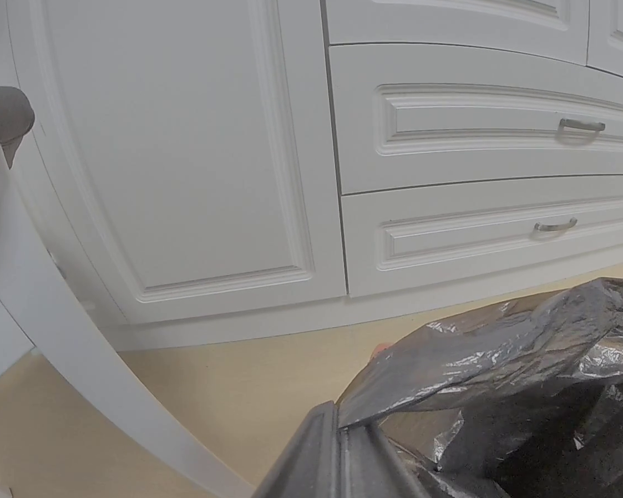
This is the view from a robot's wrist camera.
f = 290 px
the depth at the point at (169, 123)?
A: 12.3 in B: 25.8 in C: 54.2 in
A: 12.3 in
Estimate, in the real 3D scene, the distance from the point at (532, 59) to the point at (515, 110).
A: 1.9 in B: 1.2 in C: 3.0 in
C: 3.0 in
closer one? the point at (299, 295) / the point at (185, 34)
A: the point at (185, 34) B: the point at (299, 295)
A: the point at (185, 34)
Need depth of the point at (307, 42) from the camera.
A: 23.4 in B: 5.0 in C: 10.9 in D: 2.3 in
C: 10.9 in
